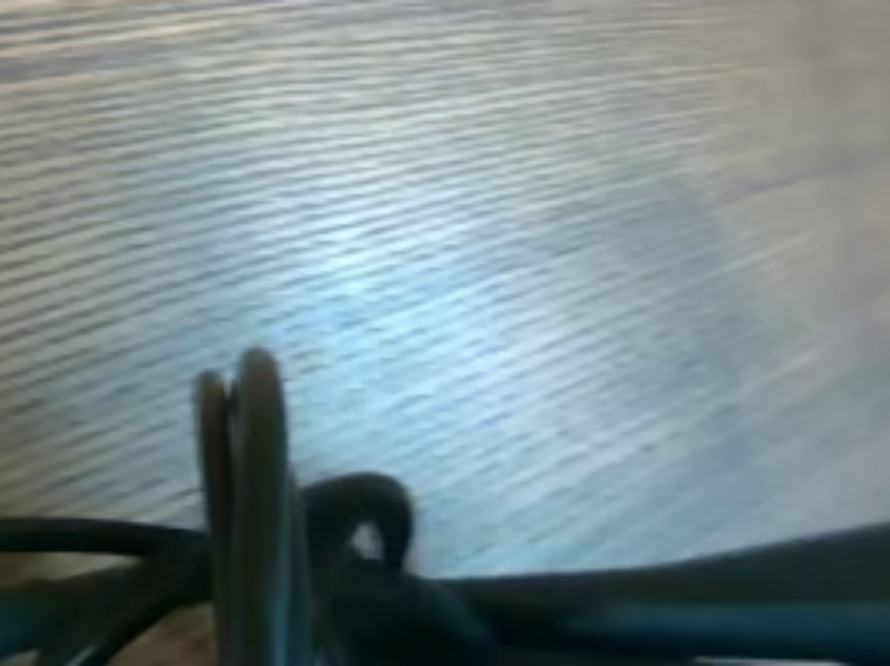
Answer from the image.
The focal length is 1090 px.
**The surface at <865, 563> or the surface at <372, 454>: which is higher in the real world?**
The surface at <865, 563>.

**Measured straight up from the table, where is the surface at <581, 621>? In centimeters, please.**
5.5 centimeters.

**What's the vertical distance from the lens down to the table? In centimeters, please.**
14.0 centimeters.

